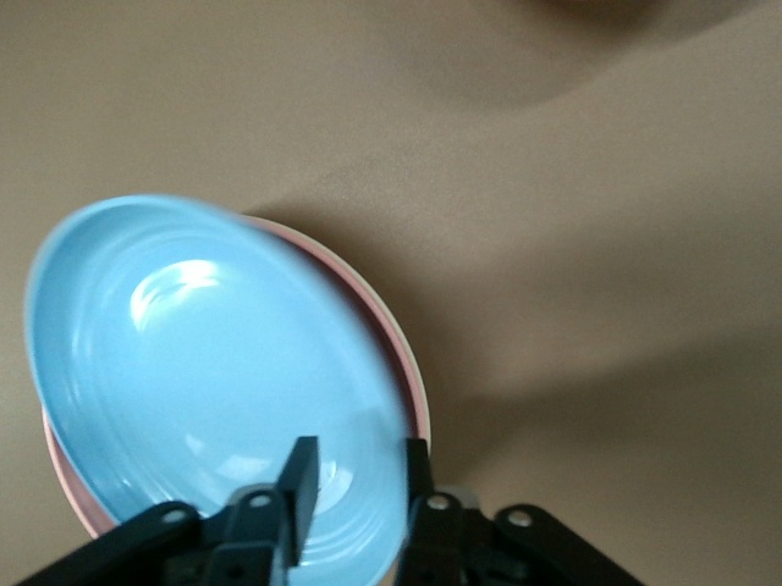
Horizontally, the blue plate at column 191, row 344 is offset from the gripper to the left.
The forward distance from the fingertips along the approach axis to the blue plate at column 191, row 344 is 7.7 centimeters.
